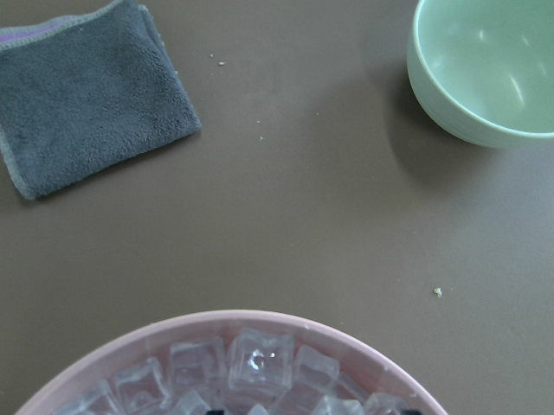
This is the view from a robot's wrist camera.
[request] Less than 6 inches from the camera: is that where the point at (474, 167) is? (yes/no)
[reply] No.
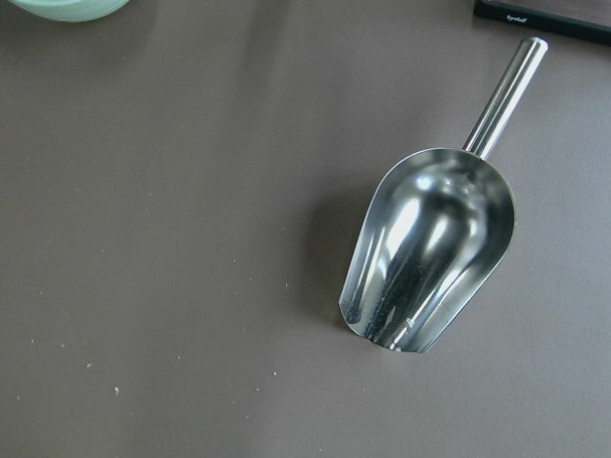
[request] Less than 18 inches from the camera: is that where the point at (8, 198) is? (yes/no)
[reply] Yes.
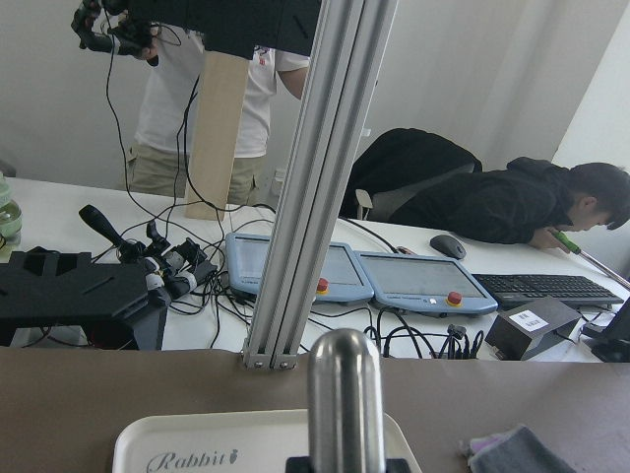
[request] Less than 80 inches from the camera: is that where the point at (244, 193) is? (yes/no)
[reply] Yes.
